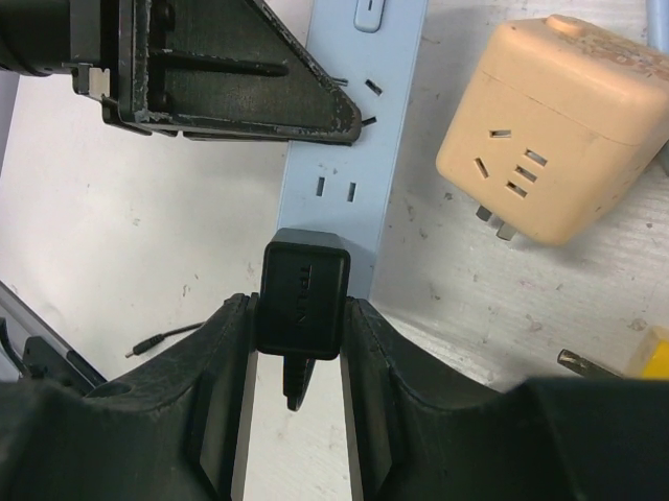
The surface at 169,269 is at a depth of 33.8 centimeters.
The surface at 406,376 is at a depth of 8.2 centimeters.
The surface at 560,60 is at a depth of 13.4 centimeters.
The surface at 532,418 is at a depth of 3.6 centimeters.
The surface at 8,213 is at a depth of 50.0 centimeters.
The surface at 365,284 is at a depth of 17.8 centimeters.
